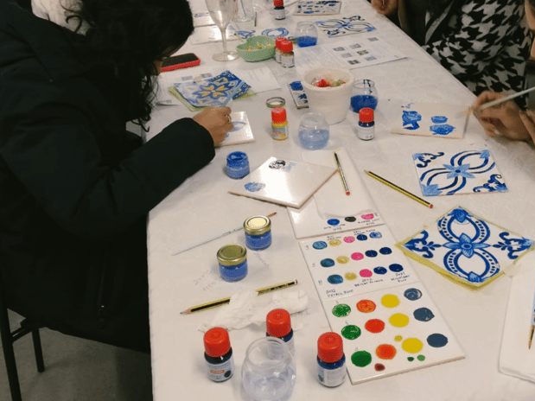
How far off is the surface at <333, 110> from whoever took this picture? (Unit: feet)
5.4 feet
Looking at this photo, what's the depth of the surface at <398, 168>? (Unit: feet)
4.9 feet
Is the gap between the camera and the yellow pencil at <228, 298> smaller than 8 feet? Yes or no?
yes
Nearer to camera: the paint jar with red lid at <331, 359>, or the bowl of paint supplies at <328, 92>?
the paint jar with red lid
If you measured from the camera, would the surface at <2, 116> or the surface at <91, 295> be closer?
the surface at <2, 116>
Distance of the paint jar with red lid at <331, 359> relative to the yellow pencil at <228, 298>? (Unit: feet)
0.7 feet
